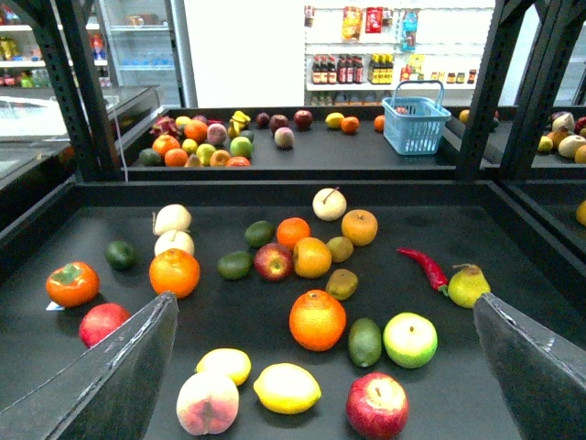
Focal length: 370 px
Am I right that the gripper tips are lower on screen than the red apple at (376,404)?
No.
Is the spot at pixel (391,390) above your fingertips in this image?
No.
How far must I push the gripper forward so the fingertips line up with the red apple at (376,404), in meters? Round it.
0.21 m or so.
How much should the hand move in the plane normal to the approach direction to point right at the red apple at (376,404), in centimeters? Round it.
It's 10 cm to the right and 37 cm down in the gripper's frame.
